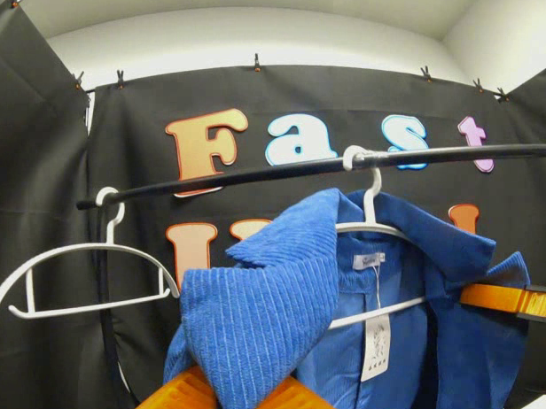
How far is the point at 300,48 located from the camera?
1993 millimetres

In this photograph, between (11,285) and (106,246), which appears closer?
(11,285)

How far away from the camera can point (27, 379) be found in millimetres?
323

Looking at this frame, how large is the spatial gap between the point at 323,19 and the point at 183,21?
130.4cm

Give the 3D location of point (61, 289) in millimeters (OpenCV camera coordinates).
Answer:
(-559, 257, 572)

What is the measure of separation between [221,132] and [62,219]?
23.60 inches

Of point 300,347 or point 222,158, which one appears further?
point 222,158

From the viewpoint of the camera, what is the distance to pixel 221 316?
11.6 cm

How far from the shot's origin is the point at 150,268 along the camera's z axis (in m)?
0.83

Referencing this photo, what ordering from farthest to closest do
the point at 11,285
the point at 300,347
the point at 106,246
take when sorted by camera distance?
the point at 106,246 > the point at 11,285 > the point at 300,347

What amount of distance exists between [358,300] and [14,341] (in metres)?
0.68

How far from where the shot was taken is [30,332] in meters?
0.41

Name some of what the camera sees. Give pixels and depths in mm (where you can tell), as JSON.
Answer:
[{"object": "empty white hanger", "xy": [74, 279]}, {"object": "paper tag", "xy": [377, 346], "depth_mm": 262}, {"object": "blue corduroy shirt", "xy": [278, 305], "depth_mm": 123}, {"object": "black rail", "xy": [287, 170], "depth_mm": 312}]

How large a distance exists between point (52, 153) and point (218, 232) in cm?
58.3

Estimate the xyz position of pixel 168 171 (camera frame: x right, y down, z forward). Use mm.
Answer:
(-334, -126, 871)

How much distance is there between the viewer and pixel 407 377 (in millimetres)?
246

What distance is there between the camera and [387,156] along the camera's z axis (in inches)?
11.46

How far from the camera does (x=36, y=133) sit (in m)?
0.56
